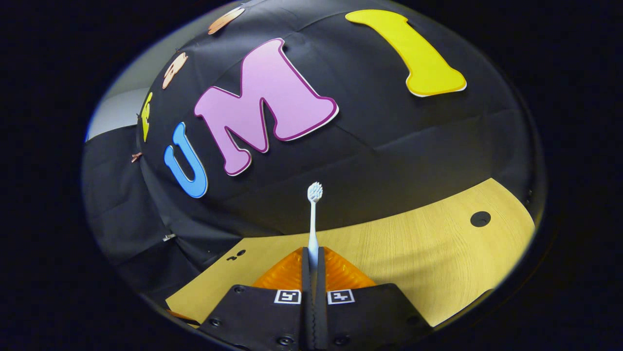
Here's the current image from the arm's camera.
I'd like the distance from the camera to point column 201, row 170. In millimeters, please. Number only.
459
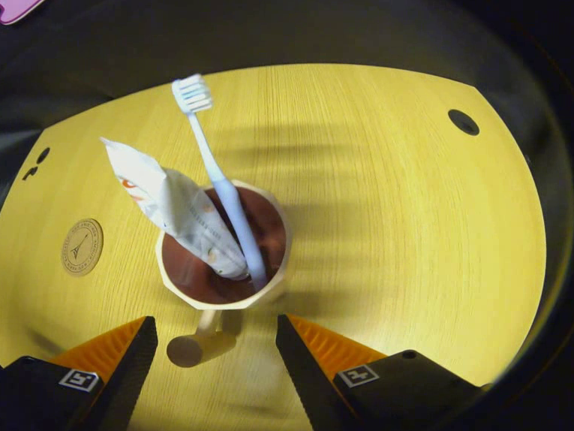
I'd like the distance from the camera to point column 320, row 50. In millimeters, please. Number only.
293
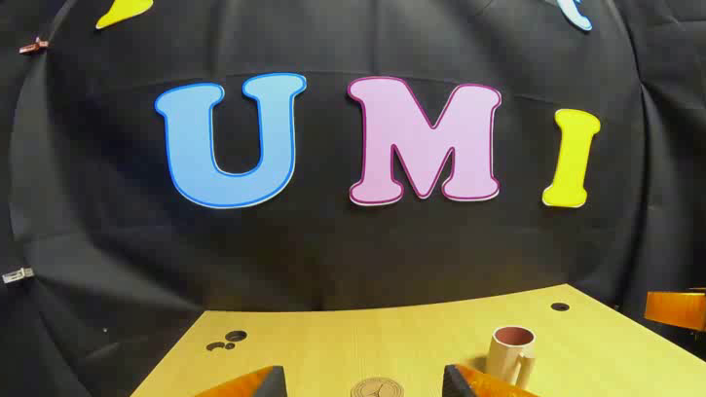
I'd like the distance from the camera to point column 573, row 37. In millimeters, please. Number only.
635
